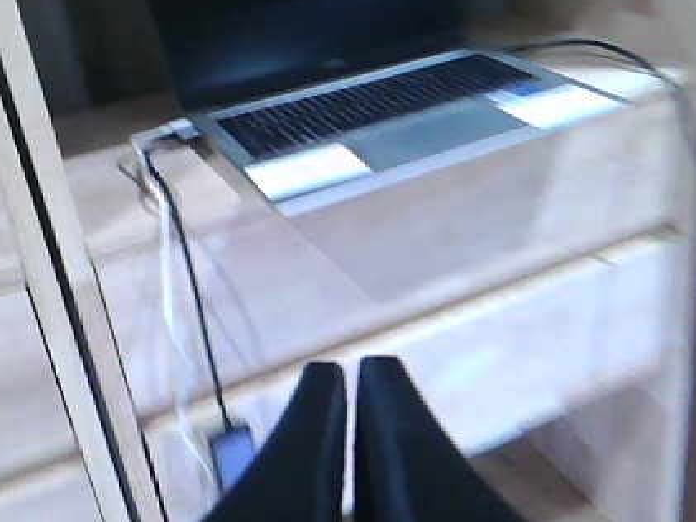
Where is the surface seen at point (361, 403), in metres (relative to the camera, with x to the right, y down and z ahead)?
(0.002, 0.018, 0.103)

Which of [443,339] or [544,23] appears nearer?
[443,339]

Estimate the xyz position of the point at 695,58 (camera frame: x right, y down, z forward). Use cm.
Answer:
(31.9, -18.7, 74.7)

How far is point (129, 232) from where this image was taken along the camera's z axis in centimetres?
57.1

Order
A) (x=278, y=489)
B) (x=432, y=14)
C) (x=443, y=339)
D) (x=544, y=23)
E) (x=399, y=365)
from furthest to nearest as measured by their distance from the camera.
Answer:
(x=544, y=23) > (x=432, y=14) > (x=443, y=339) > (x=399, y=365) > (x=278, y=489)

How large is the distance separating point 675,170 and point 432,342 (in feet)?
0.95

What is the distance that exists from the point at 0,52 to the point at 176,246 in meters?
0.17

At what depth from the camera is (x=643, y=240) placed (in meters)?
0.82

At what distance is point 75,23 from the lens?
822mm

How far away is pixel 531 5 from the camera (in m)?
0.94

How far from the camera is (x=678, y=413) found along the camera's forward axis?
3.189 ft

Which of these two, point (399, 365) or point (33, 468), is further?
point (33, 468)

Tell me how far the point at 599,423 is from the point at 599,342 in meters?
0.32

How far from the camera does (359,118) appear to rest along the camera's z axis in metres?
0.68

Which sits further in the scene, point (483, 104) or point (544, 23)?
point (544, 23)

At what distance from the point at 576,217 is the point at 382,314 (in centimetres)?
21.0

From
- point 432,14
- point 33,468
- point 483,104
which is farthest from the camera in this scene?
point 432,14

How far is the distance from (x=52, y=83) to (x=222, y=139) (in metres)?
0.27

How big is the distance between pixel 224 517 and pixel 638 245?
79.4cm

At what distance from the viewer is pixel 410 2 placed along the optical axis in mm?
808

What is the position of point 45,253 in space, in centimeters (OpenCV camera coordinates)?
(-19.9, -0.5, 54.3)

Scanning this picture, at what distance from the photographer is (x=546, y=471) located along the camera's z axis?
1261mm

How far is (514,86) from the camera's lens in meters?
0.71
